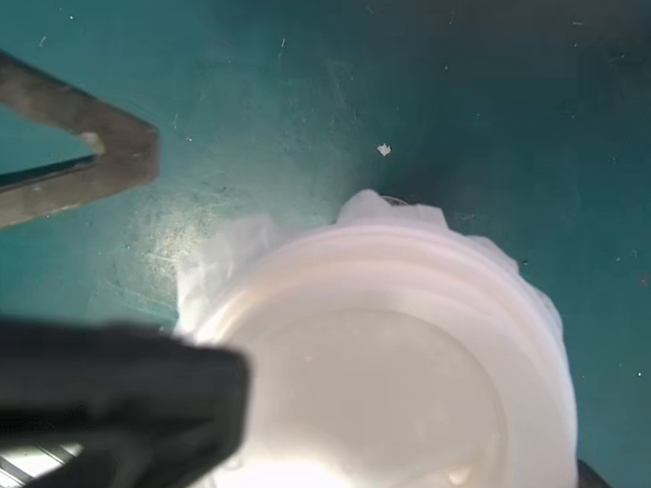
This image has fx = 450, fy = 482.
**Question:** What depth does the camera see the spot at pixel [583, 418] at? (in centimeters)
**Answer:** 27.1

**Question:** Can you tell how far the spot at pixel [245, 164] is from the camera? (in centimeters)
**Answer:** 26.6

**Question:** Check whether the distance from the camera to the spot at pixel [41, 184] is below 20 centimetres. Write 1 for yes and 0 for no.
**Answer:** 1

